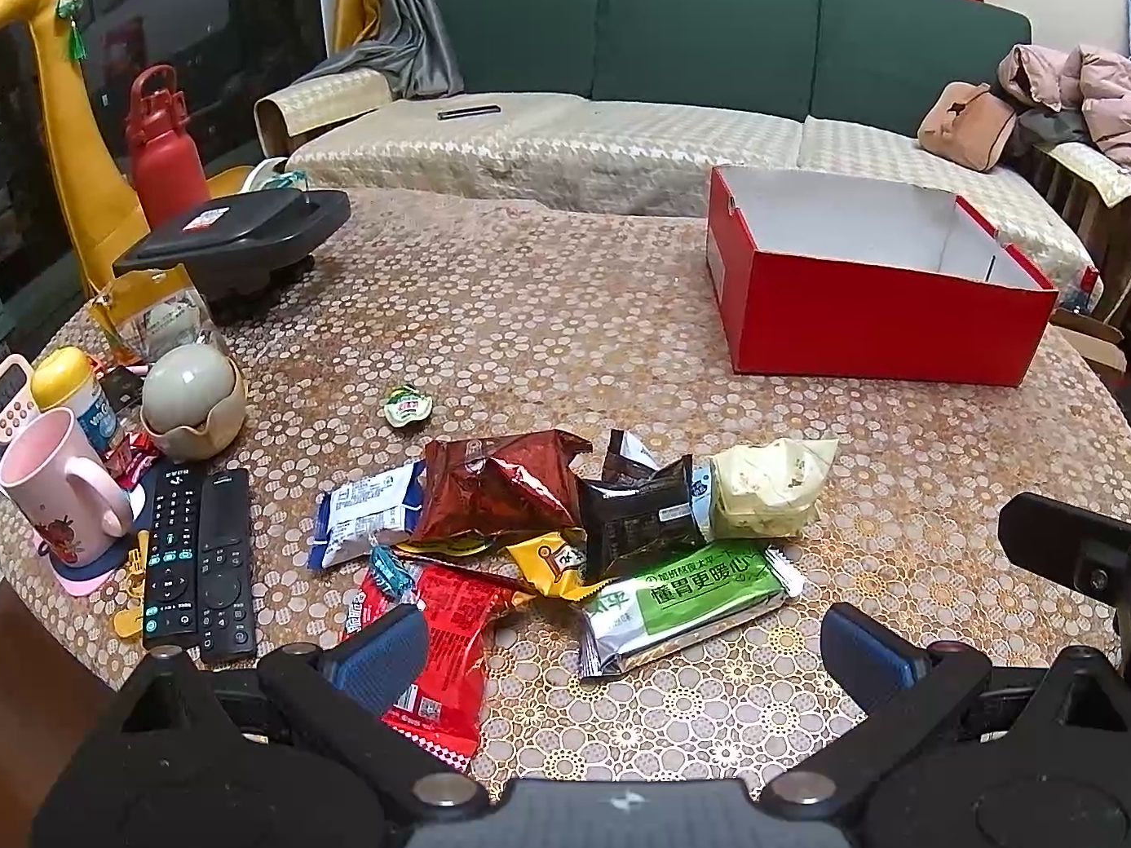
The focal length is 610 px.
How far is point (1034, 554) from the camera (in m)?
0.13
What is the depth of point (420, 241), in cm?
66.5
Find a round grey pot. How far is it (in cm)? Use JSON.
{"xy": [192, 402], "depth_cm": 36.2}
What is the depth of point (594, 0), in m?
1.40
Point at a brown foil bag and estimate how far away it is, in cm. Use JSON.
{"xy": [502, 488], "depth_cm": 32.3}
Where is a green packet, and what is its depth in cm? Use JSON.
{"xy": [690, 602], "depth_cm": 30.5}
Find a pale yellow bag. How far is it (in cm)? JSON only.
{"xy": [767, 488], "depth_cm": 30.9}
